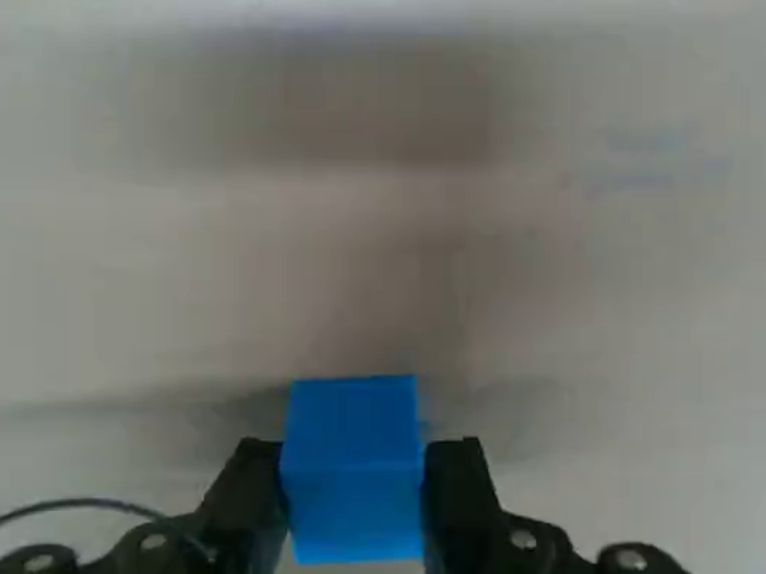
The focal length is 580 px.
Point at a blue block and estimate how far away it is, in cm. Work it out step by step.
Position in the image: (352, 459)
Edge pixels: (347, 378), (356, 561)
Apparent size = sqrt((356 - 347)^2 + (561 - 378)^2) = 183 px
Real size: about 4.5 cm
Distance = focal length * real size / apparent size = 580 * 4.5 / 183 = 14.3 cm
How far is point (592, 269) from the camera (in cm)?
15.5
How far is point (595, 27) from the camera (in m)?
0.128
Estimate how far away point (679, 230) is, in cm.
15.1
